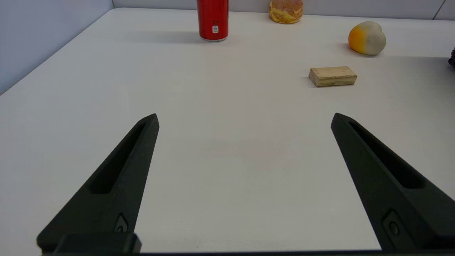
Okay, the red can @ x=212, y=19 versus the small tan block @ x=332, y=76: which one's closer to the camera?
small tan block
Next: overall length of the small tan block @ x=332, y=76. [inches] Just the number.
2.7
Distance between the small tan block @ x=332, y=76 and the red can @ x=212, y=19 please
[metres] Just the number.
0.232
